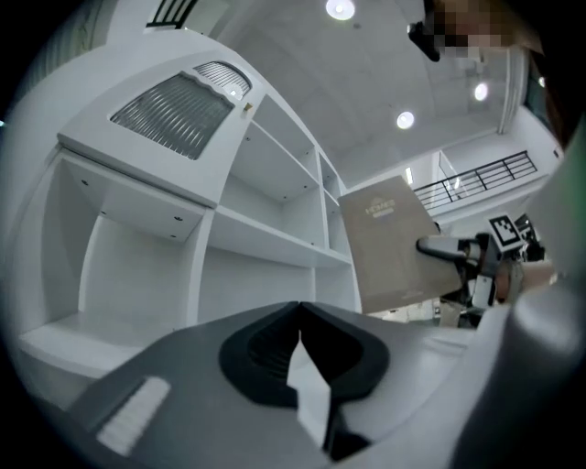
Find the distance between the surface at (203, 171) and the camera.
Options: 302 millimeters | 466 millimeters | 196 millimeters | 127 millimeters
196 millimeters
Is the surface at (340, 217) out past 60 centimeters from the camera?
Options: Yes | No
Yes
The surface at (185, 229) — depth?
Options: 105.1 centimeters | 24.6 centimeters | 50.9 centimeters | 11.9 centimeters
24.6 centimeters
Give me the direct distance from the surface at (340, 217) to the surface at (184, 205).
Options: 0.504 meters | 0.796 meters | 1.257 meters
0.796 meters
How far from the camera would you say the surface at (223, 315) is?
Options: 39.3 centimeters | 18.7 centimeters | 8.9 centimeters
39.3 centimeters
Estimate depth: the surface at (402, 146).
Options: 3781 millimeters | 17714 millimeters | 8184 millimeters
3781 millimeters
